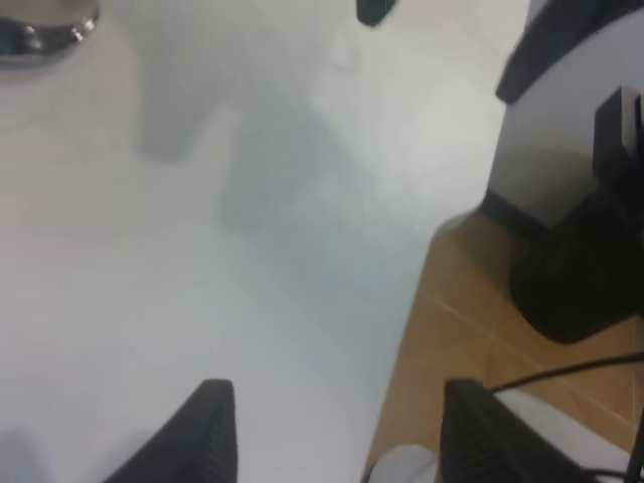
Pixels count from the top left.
For the next grasp on the stainless steel teapot, shift left or shift right?
I'd say left.
How far does the hand need to go straight ahead to be even with the stainless steel teapot, in inches? A rough figure will do.
The stainless steel teapot is 6 in ahead.
vertical distance from gripper axis to the stainless steel teapot (tool frame), in inches? A rough figure will do.
That's 2 in up, gripper frame.
